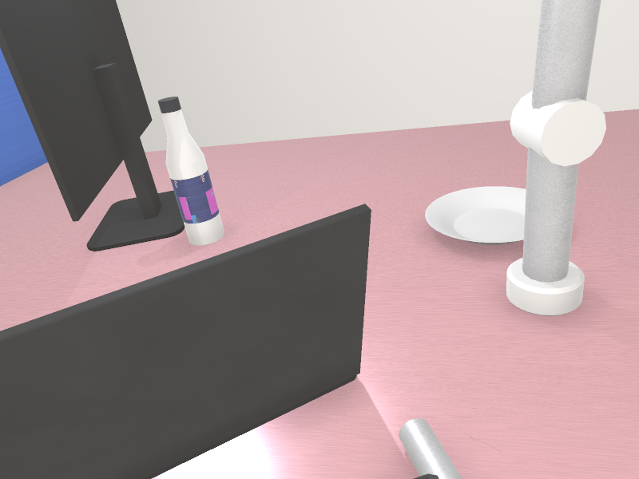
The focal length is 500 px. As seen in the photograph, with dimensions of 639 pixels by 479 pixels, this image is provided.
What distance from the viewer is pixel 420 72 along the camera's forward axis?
273.4 centimetres

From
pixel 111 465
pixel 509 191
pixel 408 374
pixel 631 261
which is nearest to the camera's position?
pixel 111 465

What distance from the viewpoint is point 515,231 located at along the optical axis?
2.263 ft

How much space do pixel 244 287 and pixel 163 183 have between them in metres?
0.868

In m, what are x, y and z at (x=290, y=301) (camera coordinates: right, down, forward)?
(-0.022, 0.046, 0.366)

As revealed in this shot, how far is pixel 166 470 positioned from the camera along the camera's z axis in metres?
0.422

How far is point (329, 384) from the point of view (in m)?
0.468

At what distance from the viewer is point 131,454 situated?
385 mm

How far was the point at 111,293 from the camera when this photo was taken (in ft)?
0.956

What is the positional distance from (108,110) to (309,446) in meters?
0.661

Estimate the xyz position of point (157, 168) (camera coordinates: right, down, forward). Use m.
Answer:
(-0.406, -0.180, 1.244)

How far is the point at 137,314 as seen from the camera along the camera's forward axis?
30.2cm

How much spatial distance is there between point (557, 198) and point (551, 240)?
47 millimetres

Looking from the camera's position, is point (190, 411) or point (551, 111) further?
point (551, 111)

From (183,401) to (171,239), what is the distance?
20.02 inches

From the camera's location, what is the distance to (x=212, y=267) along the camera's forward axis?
309mm
